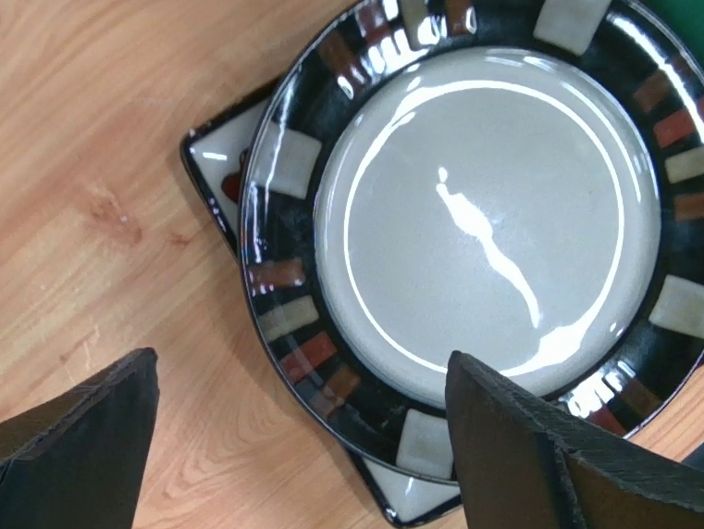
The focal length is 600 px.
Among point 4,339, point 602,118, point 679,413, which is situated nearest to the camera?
point 4,339

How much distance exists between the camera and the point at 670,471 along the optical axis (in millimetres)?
82

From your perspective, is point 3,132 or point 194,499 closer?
point 3,132

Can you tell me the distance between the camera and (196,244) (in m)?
0.27

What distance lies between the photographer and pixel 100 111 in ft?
0.86

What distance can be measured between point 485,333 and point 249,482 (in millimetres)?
134

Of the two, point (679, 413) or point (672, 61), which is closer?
point (672, 61)

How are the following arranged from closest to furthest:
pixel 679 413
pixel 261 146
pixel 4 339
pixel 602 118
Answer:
pixel 261 146 → pixel 4 339 → pixel 602 118 → pixel 679 413

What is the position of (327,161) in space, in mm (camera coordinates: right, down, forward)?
(-11, -43, 255)

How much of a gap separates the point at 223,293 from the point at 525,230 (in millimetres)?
142

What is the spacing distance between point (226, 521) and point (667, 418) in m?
0.23

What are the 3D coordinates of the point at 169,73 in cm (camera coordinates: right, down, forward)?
(-8.2, -8.5, 26.6)

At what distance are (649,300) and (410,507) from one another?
0.483 ft

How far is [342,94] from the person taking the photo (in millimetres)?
251

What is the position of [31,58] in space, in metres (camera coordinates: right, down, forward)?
(-0.140, -0.090, 0.255)

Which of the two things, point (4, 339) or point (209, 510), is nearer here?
point (4, 339)

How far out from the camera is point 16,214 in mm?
258

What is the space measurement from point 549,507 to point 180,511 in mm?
238

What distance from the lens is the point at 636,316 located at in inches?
11.31

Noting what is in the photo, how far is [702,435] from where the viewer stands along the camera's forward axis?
32.9cm

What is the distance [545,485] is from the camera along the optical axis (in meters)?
0.09

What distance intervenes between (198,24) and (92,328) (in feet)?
0.48

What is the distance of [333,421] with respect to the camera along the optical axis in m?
0.26
